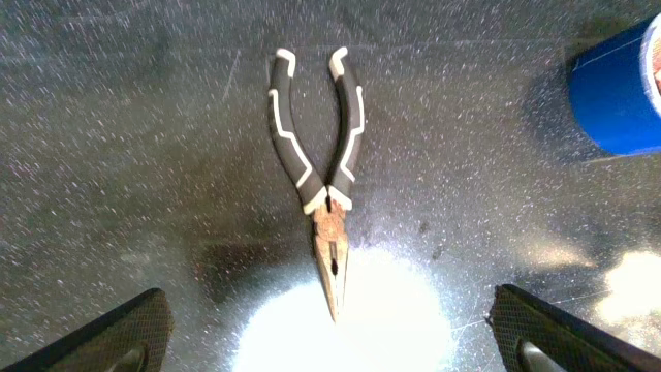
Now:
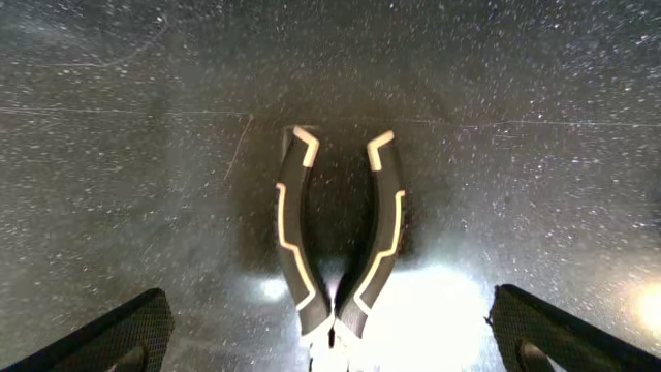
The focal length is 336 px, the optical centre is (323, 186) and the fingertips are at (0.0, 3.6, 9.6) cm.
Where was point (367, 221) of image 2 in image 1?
[338, 119]
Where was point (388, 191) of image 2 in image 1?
[351, 87]
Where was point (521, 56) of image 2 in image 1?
[417, 2]
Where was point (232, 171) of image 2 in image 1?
[228, 93]
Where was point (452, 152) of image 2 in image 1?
[387, 67]
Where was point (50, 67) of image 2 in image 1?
[54, 21]
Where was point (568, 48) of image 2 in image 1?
out of view
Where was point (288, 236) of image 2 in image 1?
[285, 127]
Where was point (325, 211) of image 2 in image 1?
[305, 117]
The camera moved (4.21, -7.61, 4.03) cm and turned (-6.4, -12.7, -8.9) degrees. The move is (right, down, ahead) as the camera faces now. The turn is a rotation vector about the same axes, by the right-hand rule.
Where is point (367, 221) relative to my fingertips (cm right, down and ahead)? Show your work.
Match in image 1: (338, 119)
Lens distortion: small
With the camera's turn undone = (338, 119) rotated by (6.4, 12.7, 8.9) degrees = (430, 85)
Disparity in y = 85 - 221 = -136 px
Pixels from centre = 85 - 186 = -101 px
Depth = (focal length * move down - pixels from centre * move ahead) / disparity = (336 * (-7.61) - (-101) * 4.03) / (-136) = (-2556.96 - (-407.03)) / (-136) = -2149.93 / (-136) = 15.8 cm
Right of the camera = (x - centre x) * depth / focal length = (367 - 323) * 15.8 / 336 = 2.1 cm
Down from the camera = (y - centre y) * depth / focal length = (221 - 186) * 15.8 / 336 = 1.6 cm
From the fingertips = (right, down, depth) - fingertips = (2.1, 1.6, 15.8) - (0.0, 3.6, 9.6) = (2.1, -2.0, 6.2) cm
Between the fingers? no
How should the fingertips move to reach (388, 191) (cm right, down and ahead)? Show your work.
Match in image 1: (351, 87)
Lens distortion: small
With the camera's turn undone = (351, 87) rotated by (6.4, 12.7, 8.9) degrees = (451, 51)
Disparity in y = 51 - 191 = -140 px
Pixels from centre = 51 - 186 = -135 px
Depth = (focal length * move down - pixels from centre * move ahead) / disparity = (336 * (-7.61) - (-135) * 4.03) / (-140) = (-2556.96 - (-544.05)) / (-140) = -2012.91 / (-140) = 14.4 cm
Right of the camera = (x - centre x) * depth / focal length = (388 - 323) * 14.4 / 336 = 2.8 cm
Down from the camera = (y - centre y) * depth / focal length = (191 - 186) * 14.4 / 336 = 0.2 cm
From the fingertips = (right, down, depth) - fingertips = (2.8, 0.2, 14.4) - (0.0, 3.6, 9.6) = (2.8, -3.4, 4.8) cm
Between the fingers? no
